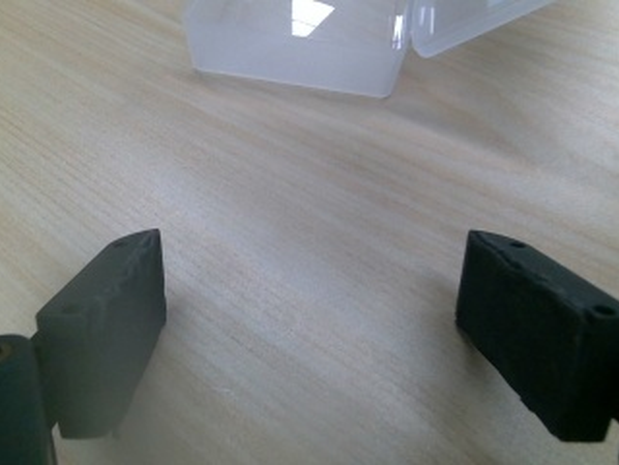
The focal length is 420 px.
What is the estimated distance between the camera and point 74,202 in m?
0.117

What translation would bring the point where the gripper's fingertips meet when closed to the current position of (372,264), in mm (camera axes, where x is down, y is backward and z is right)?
(2, -2, 17)

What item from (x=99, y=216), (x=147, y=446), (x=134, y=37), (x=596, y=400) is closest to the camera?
(x=596, y=400)

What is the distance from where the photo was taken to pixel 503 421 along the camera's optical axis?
3.86 inches

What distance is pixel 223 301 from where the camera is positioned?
0.349 feet

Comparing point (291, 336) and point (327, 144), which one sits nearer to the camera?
point (291, 336)

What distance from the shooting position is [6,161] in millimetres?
122

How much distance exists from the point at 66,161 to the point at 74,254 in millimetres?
33

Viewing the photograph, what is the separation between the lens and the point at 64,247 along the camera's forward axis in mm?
110

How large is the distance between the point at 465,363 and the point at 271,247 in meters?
0.056

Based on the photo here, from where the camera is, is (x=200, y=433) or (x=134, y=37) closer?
(x=200, y=433)

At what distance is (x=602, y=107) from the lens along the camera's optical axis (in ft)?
0.494

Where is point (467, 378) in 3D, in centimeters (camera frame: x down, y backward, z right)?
(3.4, -10.2, 3.7)

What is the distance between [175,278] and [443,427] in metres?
0.073

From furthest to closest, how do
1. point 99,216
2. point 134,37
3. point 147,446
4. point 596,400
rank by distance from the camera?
point 134,37
point 99,216
point 147,446
point 596,400

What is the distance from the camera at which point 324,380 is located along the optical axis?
0.324 ft

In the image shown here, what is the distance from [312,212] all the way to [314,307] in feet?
0.093

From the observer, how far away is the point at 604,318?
6.3 cm

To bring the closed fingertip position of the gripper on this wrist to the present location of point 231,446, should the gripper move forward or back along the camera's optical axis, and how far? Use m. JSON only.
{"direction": "back", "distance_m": 0.023}

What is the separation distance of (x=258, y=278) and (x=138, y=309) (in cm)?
3.9

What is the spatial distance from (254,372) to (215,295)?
2.2cm

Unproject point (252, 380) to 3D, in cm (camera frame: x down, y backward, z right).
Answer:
(3.5, -9.7, -1.3)

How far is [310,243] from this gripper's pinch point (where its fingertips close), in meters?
0.005

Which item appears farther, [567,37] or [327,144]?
[567,37]

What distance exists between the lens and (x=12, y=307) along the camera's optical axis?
101mm

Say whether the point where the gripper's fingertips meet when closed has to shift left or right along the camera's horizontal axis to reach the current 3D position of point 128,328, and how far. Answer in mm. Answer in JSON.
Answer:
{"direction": "left", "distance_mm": 31}

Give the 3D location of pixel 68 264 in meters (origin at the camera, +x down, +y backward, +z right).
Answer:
(0.009, -0.108, -0.065)
